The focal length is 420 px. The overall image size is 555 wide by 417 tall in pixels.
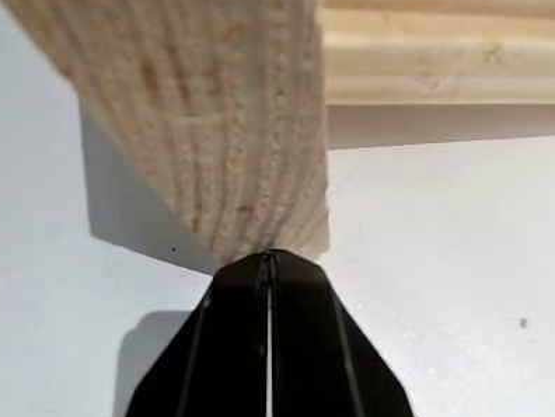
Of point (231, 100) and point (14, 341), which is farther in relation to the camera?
point (14, 341)

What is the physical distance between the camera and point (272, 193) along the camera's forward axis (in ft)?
0.26

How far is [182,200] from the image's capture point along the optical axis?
0.254 feet

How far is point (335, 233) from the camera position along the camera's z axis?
0.12 m

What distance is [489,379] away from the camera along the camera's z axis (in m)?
0.10

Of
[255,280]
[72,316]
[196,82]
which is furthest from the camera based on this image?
[72,316]

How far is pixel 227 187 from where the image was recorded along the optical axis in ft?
0.25

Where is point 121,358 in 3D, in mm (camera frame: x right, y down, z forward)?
(-38, 36, 100)

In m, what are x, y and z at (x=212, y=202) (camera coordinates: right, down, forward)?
(-0.012, -0.001, 0.080)

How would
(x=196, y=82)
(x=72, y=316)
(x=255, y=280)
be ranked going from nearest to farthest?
(x=196, y=82)
(x=255, y=280)
(x=72, y=316)

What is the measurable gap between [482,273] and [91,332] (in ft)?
0.34

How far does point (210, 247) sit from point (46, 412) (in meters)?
0.05

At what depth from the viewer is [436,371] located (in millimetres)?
103

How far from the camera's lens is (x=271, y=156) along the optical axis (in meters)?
0.07

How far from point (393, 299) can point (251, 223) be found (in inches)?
1.85

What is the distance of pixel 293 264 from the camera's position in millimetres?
87

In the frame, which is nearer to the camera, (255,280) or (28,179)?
(255,280)

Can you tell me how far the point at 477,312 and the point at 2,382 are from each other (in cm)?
11.9

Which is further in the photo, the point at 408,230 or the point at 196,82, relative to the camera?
the point at 408,230

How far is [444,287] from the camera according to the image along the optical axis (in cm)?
11.3

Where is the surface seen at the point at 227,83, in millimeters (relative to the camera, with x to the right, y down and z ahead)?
(-7, -17, 60)

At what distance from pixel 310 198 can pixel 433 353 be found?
0.06m
